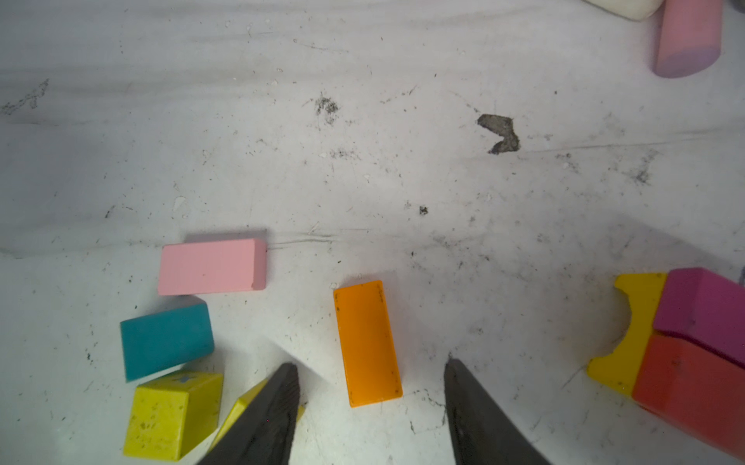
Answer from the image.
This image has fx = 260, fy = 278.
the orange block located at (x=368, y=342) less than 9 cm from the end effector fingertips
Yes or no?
yes
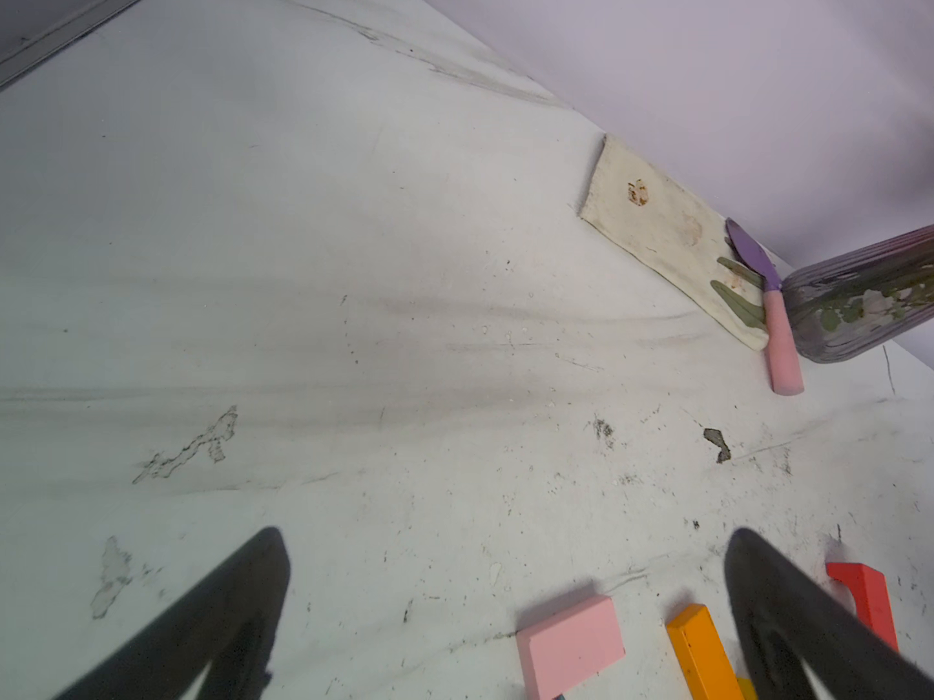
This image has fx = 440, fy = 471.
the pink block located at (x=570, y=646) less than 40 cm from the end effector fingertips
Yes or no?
yes
